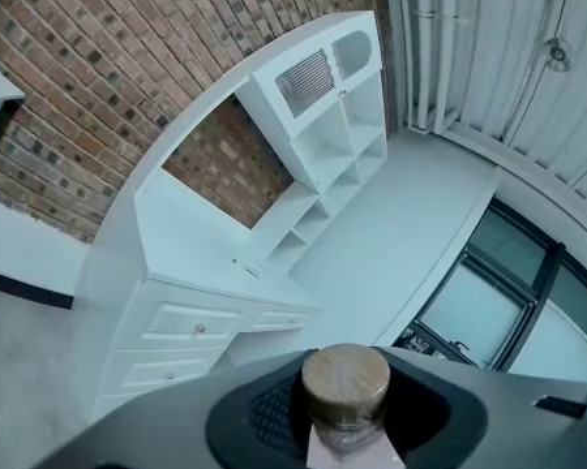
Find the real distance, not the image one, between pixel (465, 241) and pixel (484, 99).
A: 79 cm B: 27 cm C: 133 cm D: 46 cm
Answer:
C: 133 cm
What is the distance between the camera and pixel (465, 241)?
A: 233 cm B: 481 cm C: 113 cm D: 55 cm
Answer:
C: 113 cm
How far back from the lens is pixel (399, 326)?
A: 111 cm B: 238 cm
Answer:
A: 111 cm
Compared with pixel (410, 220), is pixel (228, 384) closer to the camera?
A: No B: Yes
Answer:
B: Yes
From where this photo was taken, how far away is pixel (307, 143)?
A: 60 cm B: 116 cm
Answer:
B: 116 cm
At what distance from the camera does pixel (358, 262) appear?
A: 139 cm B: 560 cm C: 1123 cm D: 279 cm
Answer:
A: 139 cm
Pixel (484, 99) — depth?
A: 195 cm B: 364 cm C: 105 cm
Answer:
C: 105 cm
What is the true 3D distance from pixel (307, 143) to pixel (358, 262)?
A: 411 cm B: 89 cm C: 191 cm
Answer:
B: 89 cm
